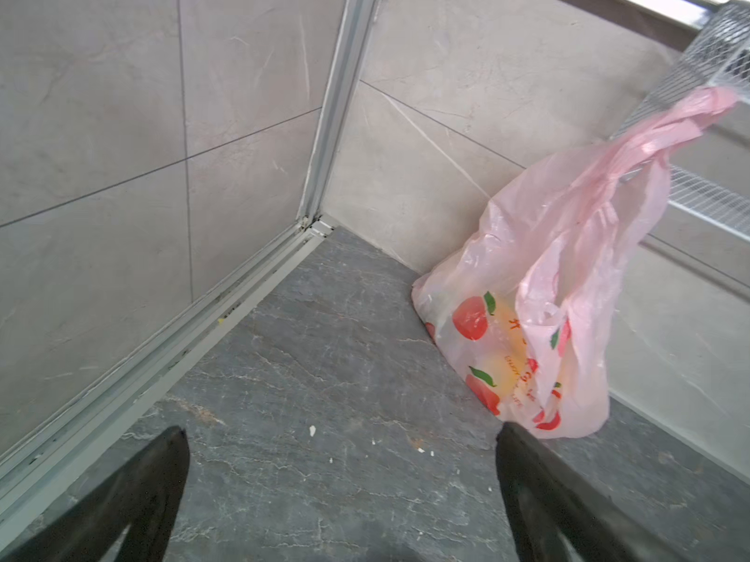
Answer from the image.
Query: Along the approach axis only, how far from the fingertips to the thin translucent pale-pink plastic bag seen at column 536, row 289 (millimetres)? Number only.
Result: 226
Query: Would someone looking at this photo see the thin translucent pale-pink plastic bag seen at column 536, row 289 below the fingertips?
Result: no
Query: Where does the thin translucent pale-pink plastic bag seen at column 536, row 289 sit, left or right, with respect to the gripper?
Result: right
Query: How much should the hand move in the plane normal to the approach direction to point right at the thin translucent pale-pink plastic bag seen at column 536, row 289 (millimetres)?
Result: 209 to the right, 84 down
